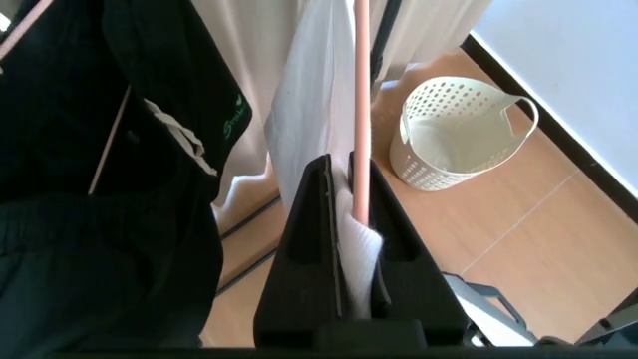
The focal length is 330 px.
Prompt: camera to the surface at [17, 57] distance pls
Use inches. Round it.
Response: Its depth is about 9 inches.

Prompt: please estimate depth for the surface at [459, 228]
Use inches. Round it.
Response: That's 53 inches.

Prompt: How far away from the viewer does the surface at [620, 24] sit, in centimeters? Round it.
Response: It's roughly 102 centimeters from the lens.

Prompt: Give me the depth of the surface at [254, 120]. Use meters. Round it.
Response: Depth: 1.01 meters.

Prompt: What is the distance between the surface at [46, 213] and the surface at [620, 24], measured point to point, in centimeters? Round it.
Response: Straight line: 150 centimeters.

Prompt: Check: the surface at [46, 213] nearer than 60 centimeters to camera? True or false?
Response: true

